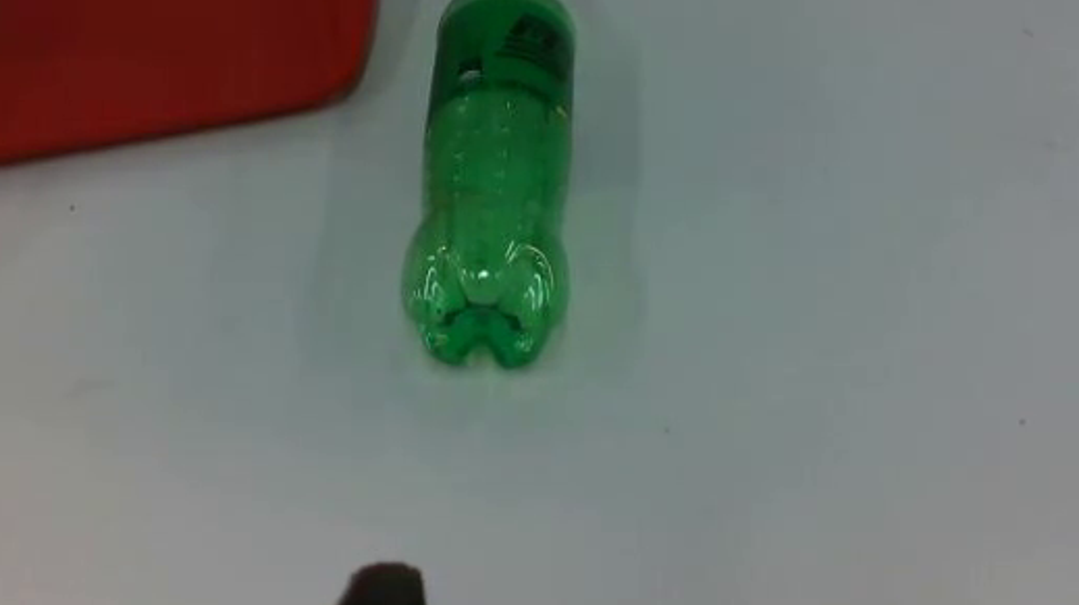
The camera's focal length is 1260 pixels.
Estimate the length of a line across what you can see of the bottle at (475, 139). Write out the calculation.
Physical size ≈ 5.8 cm
Opposite edges: (424, 138), (570, 143)
Size in pixels = √((570 - 424)² + (143 - 138)²) = 146 px
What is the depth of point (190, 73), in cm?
60.2
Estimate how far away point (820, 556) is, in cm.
42.8
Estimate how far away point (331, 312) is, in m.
0.507
